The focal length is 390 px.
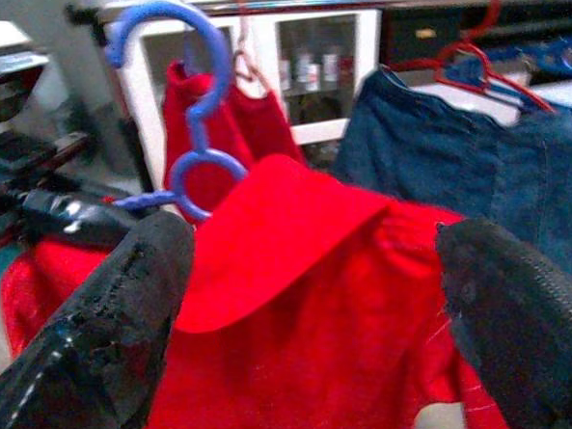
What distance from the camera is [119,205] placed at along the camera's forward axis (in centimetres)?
21.4

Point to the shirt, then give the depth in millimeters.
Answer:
(301, 268), 176 millimeters

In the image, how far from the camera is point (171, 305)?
0.270 feet

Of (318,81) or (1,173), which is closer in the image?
(1,173)

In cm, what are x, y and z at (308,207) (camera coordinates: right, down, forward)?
(1.0, -0.3, 18.7)

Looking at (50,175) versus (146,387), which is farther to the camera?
(50,175)

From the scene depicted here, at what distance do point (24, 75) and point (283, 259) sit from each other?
15.9cm

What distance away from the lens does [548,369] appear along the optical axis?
60mm

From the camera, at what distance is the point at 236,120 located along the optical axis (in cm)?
53.2

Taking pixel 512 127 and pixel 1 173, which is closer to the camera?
pixel 1 173

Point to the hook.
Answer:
(199, 104)

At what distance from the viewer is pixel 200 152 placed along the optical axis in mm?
195

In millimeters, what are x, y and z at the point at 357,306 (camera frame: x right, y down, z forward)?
(43, 56, 236)

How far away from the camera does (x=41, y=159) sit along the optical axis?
216 mm

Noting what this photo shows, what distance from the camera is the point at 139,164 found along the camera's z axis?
70.6cm

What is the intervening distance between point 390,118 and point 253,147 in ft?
0.776

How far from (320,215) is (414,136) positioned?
1.511ft

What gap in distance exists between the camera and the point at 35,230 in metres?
0.215

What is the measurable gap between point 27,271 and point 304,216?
0.174 meters
